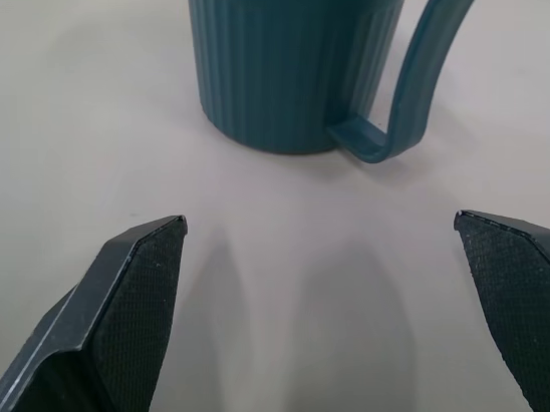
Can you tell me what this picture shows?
A teal ribbed mug stands on a pale, smooth surface, with the two dark fingers of a gripper open in front of it.
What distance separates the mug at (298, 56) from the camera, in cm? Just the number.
12.7
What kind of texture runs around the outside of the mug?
Vertical ribs
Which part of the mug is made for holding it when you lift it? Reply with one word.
Handle
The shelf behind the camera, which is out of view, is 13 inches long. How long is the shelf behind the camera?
The shelf behind the camera is 13 inches long.
